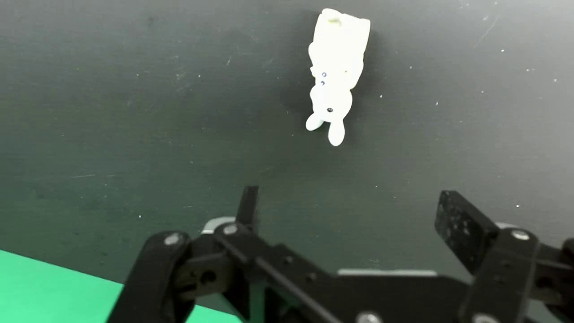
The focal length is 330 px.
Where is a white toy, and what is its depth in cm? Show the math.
Location: (337, 47)
Opposite edges: (311, 71), (356, 83)
Span in pixels = √((356 − 311)² + (83 − 71)²) = 47 px
Physical span ≈ 3.5 cm
Distance from the camera = focal length × physical span ÷ span in pixels = 330 × 3.5 ÷ 47 = 24.6 cm
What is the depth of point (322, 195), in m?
0.330
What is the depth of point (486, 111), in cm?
27.0
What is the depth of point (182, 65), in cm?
27.7
